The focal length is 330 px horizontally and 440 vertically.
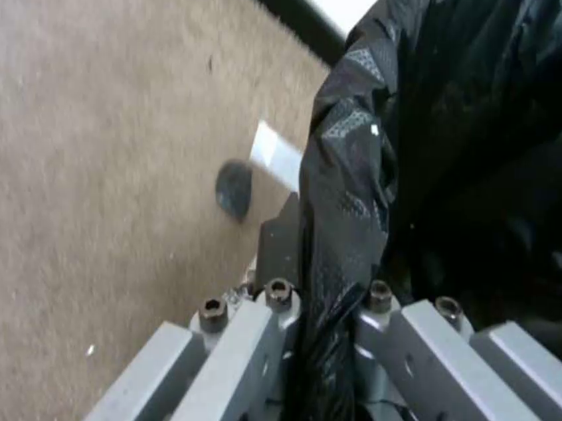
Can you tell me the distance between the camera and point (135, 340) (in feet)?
1.097

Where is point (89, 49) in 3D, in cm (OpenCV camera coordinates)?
(-22.2, -14.0, 37.6)

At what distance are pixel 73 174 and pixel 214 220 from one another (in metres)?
0.154

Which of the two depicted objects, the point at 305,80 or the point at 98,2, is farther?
the point at 305,80

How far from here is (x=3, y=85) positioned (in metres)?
0.325

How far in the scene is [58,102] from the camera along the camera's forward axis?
1.132 feet

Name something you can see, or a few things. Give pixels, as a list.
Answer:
- bag (427, 110)

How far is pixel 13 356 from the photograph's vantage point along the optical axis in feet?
0.938

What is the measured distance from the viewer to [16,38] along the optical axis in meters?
0.341

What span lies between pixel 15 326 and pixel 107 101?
0.642 feet

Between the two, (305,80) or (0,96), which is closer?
(0,96)

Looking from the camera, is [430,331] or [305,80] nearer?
[430,331]

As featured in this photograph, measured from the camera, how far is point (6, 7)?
0.344 metres

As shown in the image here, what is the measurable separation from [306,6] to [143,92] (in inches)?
10.84

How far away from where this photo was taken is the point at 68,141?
0.341 m

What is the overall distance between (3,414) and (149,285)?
143mm

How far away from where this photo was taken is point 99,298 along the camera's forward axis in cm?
32.6

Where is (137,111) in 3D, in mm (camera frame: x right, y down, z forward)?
(-171, -89, 386)
